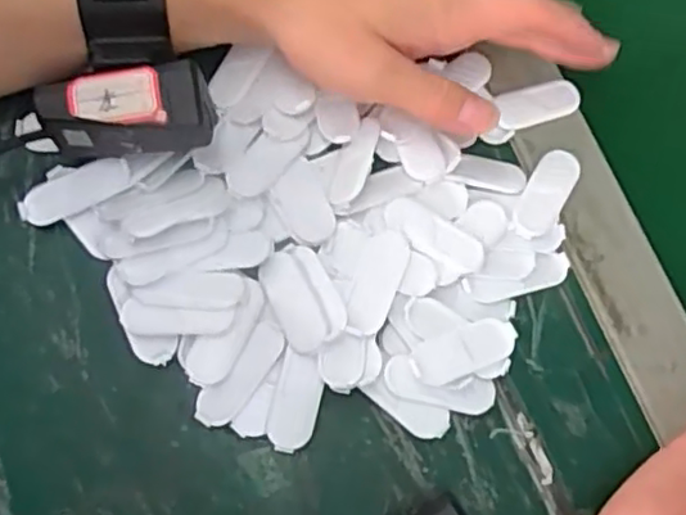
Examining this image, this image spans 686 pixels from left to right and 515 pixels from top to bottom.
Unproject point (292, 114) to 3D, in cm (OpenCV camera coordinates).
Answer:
(-2.3, -6.6, 35.9)

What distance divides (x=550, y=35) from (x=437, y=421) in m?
0.182

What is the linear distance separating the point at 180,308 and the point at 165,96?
90 millimetres

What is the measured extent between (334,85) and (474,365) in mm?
137

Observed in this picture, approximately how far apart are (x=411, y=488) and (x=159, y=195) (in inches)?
6.69

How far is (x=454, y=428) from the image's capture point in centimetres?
32.6

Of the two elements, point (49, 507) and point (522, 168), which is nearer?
point (49, 507)

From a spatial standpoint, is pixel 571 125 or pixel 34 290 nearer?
pixel 34 290

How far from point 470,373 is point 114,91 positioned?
191 millimetres

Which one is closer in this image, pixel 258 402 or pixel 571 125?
pixel 258 402

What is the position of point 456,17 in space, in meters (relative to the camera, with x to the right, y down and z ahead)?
(0.050, -0.105, 0.335)

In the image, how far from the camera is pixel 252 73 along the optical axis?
0.370 metres

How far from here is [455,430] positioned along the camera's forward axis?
1.068ft

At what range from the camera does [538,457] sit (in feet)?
1.060

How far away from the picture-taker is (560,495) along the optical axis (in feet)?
1.047

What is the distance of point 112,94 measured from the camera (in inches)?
12.86

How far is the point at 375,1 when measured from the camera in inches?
13.07

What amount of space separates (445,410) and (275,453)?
0.245 feet

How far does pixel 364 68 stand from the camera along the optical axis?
32.6cm

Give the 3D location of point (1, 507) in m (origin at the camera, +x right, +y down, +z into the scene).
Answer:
(-0.137, 0.101, 0.311)

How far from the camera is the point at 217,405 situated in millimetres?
322
